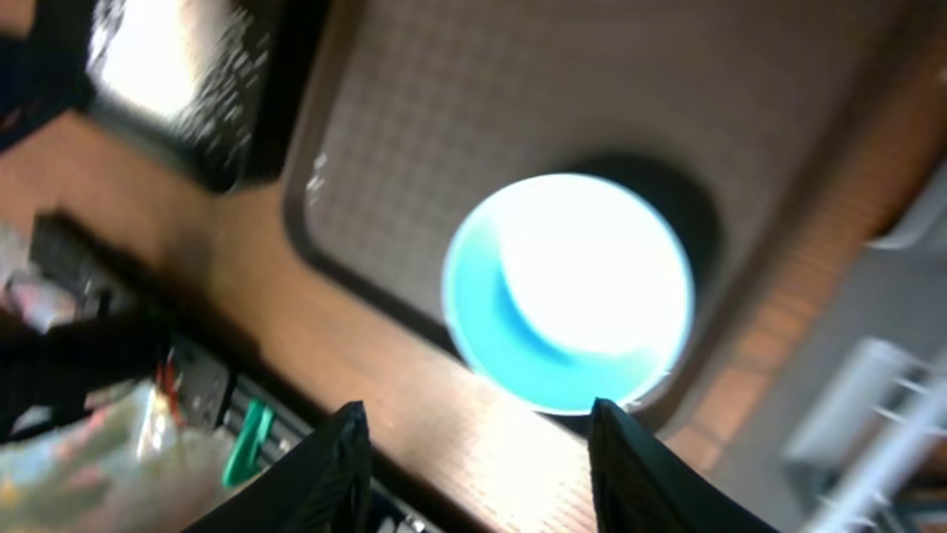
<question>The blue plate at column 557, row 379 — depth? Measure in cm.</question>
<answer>26.6 cm.</answer>
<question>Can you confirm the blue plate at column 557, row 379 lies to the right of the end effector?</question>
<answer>Yes.</answer>
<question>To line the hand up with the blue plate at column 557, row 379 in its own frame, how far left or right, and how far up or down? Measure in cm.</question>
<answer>4.8 cm right and 9.8 cm down.</answer>
